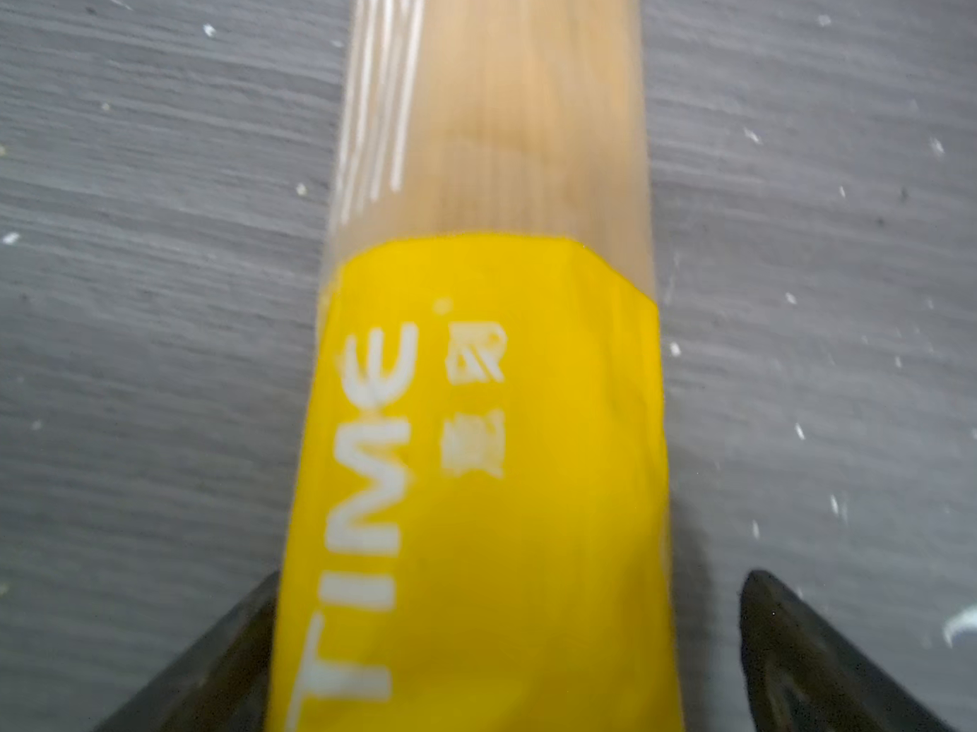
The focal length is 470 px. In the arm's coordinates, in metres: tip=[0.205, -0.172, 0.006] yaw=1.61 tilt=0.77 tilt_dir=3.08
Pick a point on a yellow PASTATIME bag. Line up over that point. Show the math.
Yellow PASTATIME bag: pixel (472, 647)
Where the gripper would land: (512, 603)
Offset right in the picture: about -0.009 m
Offset up in the picture: about 0.002 m
Picture right, in the arm's axes = (cos(yaw), sin(yaw)) = (cos(1.61), sin(1.61)) = (-0.039, 0.999)
Picture up, in the arm's axes = (-sin(yaw), cos(yaw)) = (-0.999, -0.039)
Move = offset right * picture right + offset up * picture up = -0.009 * (-0.039, 0.999) + 0.002 * (-0.999, -0.039) = (-0.002, -0.009) m
Goal = tip + move = (0.205, -0.172) + (-0.002, -0.009) = (0.203, -0.181) m
Length of the move = sqrt((-0.002)^2 + (-0.009)^2) = 0.009 m
Already lined up (within 0.02 m)? 0.009 < 0.02, so yes
